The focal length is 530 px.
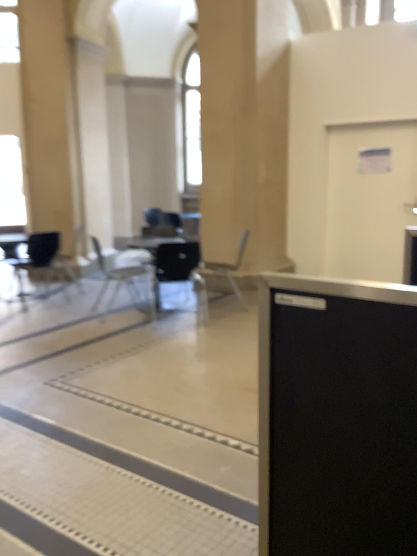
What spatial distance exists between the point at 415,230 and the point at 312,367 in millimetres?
1199

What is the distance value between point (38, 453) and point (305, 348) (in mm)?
2049

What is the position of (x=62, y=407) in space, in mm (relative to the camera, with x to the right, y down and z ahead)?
(-898, 794, 3289)

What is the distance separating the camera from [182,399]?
3378 mm

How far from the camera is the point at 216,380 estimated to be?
3.68 meters

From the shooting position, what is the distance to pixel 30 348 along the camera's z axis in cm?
434

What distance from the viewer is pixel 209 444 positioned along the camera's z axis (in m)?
2.81

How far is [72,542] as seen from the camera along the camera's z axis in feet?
6.87

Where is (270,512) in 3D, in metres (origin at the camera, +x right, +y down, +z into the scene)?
(0.15, 0.58, 1.32)

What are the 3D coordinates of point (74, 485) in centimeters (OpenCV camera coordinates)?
(-61, 95, 246)

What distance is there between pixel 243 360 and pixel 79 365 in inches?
48.7

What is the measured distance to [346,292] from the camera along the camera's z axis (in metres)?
1.11

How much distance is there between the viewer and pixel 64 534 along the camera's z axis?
84.0 inches

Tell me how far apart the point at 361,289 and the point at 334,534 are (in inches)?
22.9

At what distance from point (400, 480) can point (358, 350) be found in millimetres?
281

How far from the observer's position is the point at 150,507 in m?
2.29

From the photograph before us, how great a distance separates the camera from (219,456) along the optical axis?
8.79ft
